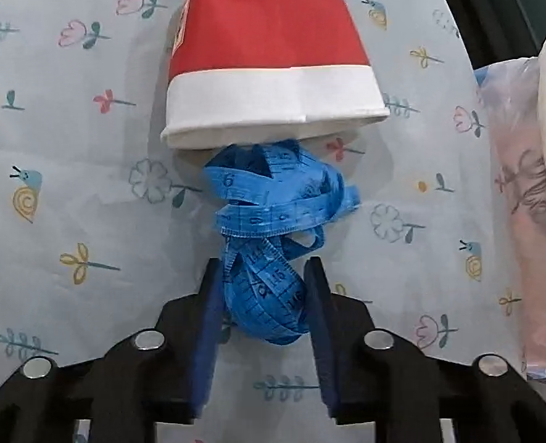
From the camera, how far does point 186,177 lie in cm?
13.8

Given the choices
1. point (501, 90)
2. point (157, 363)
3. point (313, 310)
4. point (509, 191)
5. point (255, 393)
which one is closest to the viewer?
point (157, 363)

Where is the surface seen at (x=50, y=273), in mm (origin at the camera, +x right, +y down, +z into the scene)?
(-79, 21, 119)

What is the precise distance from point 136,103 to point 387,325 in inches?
5.32

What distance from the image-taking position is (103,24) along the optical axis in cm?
13.8

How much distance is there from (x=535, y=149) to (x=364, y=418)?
0.562 ft

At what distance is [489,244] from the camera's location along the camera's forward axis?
0.169m

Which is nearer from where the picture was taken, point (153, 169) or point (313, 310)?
point (313, 310)

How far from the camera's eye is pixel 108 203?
0.422ft

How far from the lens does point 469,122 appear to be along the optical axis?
179 mm

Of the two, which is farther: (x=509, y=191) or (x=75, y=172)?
(x=509, y=191)

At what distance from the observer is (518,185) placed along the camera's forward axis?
0.178 meters

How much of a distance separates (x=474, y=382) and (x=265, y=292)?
0.219 feet

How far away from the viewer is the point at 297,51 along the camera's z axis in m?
0.121

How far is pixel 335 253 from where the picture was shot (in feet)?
0.485

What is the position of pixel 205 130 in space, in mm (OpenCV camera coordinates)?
(-22, -29, 117)

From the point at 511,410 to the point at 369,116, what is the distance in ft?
0.351

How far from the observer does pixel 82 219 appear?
12.5 cm

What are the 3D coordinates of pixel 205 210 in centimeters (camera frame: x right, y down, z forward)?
(-2.5, -0.4, 13.7)

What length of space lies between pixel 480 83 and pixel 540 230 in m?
0.124

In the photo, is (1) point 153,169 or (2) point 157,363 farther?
(1) point 153,169

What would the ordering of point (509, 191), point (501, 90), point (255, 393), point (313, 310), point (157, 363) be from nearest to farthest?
point (157, 363), point (313, 310), point (255, 393), point (509, 191), point (501, 90)

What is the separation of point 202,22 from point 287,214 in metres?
0.071
